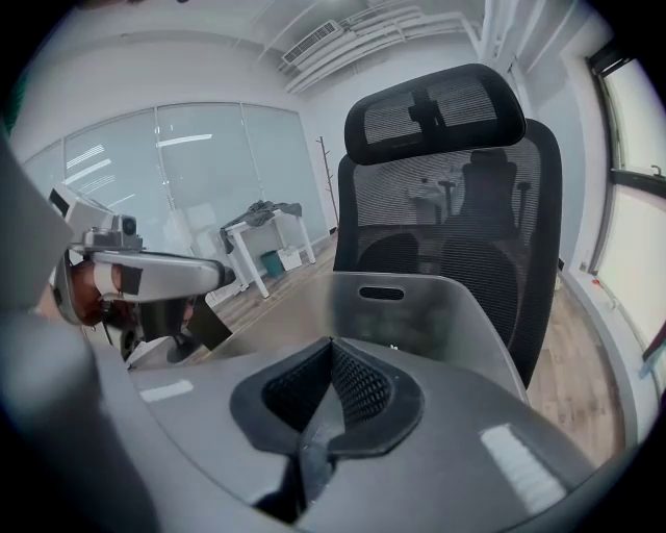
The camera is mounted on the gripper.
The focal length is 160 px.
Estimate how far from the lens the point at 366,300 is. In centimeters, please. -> 28.6 cm
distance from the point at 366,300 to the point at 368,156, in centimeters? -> 31.4 cm
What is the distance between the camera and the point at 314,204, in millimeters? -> 2608 mm
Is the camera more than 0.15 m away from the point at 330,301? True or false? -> True
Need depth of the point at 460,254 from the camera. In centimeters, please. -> 22.5 cm
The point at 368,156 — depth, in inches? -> 12.5 in
